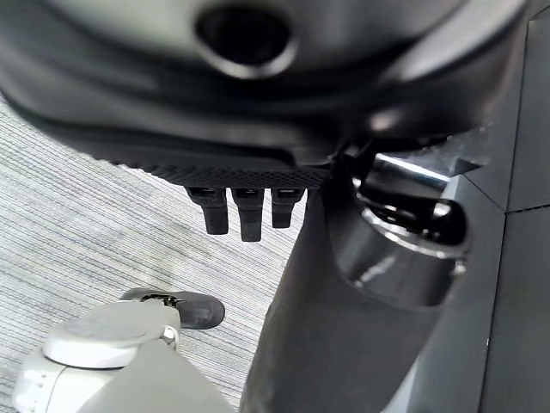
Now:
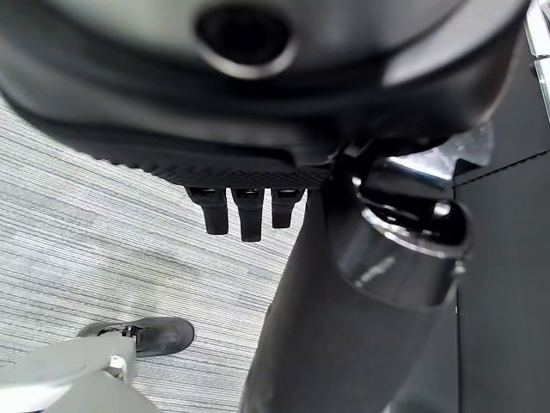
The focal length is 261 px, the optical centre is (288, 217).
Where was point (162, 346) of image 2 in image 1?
[195, 320]
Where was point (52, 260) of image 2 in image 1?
[111, 223]
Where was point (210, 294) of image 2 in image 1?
[243, 280]
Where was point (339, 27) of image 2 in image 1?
on the gripper
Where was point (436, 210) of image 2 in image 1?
on the gripper
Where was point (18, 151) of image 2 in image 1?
hidden
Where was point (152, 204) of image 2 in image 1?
hidden
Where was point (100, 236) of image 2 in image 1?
[155, 208]
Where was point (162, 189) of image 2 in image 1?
hidden
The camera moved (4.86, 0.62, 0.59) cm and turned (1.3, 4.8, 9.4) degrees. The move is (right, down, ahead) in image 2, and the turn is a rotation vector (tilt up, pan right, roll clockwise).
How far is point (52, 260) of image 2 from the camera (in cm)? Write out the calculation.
In image 1: (111, 223)
Lens distortion: small
Without the rotation = (111, 223) rotated by (-1.3, -4.8, -9.4) degrees = (81, 262)
Parallax in x = 81 − 52 = 29 px
Pixels from centre = 81 − 288 = -207 px
Depth = (focal length × move right − pixels from centre × move ahead) / parallax = (261 × 4.86 − (-207) × 0.59) / 29 = (1268.46 − (-122.13)) / 29 = 1390.59 / 29 = 48.0 cm
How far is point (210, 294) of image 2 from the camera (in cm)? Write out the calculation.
In image 1: (243, 280)
Lens distortion: small
Without the rotation = (243, 280) rotated by (-1.3, -4.8, -9.4) degrees = (232, 296)
Parallax in x = 232 − 210 = 22 px
Pixels from centre = 232 − 288 = -56 px
Depth = (focal length × move right − pixels from centre × move ahead) / parallax = (261 × 4.86 − (-56) × 0.59) / 22 = (1268.46 − (-33.04)) / 22 = 1301.5 / 22 = 59.2 cm
